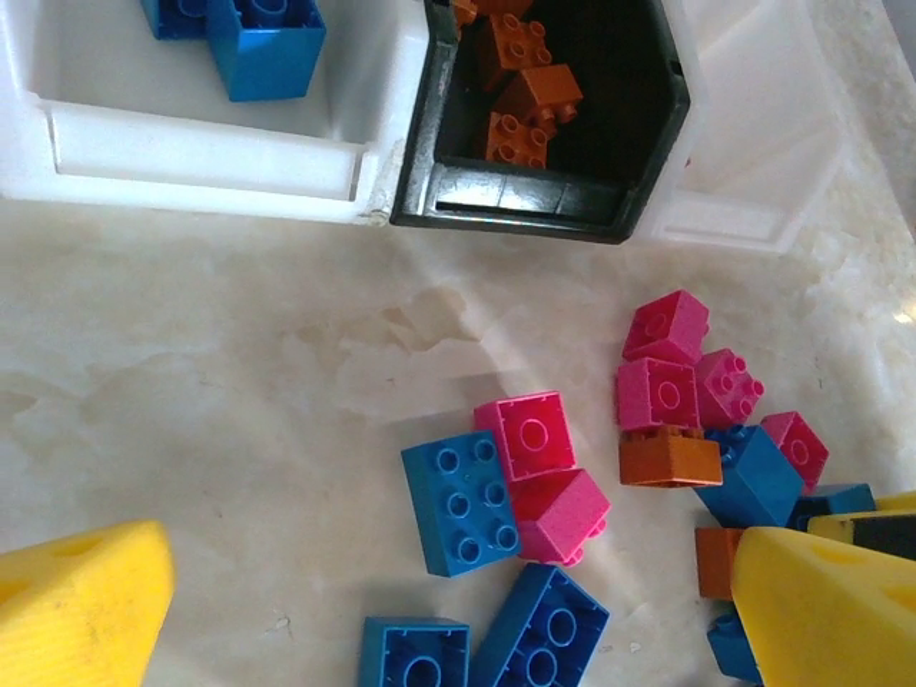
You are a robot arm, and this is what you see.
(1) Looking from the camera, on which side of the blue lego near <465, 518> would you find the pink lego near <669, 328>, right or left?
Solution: Right
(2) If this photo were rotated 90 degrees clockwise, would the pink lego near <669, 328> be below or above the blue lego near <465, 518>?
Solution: Below
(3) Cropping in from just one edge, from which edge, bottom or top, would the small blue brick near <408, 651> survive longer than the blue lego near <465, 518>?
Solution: Top
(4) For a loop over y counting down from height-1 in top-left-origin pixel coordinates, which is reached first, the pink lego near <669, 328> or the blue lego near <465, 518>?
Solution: The blue lego
